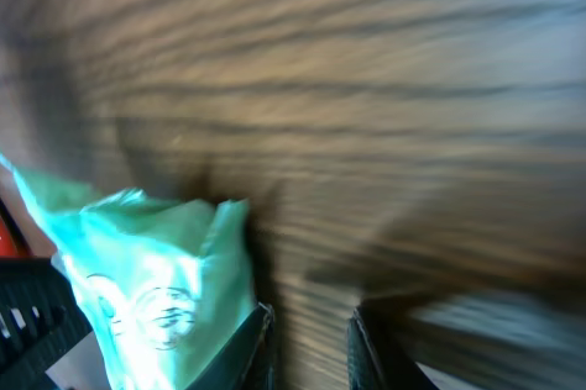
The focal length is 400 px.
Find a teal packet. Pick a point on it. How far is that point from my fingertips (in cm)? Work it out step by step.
Where the fingertips would meet: at (309, 326), depth ≈ 9.5 cm
Teal packet: at (153, 256), depth ≈ 8.9 cm
Forward = object depth - fingertip depth = 8.9 - 9.5 = -0.6 cm
Right of the fingertips ≈ -3.5 cm
Down from the fingertips ≈ -1.8 cm
Total distance = sqrt(forward^2 + right^2 + down^2) = sqrt((-0.6)^2 + (-3.5)^2 + (-1.8)^2) = 4.0 cm
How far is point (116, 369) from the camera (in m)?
0.101
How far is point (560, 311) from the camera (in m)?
0.065
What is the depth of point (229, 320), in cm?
9.8
